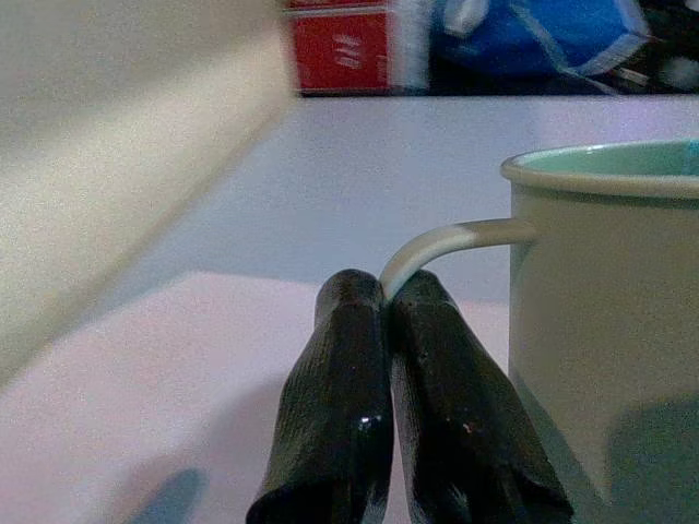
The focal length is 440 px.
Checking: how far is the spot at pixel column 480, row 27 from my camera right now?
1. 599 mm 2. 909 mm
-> 1
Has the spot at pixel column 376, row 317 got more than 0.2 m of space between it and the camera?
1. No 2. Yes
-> 1
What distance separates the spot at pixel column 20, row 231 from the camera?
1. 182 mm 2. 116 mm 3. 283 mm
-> 3
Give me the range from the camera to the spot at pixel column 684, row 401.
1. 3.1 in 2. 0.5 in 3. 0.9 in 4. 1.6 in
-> 1
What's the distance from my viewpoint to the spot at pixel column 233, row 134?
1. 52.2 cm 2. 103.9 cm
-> 1
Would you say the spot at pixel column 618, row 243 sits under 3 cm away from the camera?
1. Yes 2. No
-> 2
